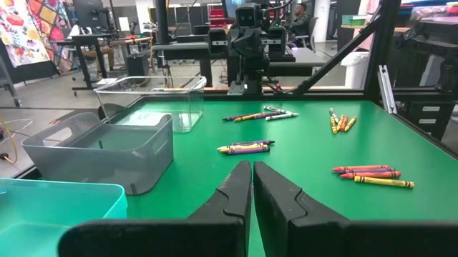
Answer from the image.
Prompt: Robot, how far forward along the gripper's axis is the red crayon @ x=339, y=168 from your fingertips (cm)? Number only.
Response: 23.6

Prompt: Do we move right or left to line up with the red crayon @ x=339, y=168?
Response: right

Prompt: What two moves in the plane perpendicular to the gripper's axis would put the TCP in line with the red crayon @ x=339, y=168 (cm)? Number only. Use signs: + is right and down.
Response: (16.5, 13.1)

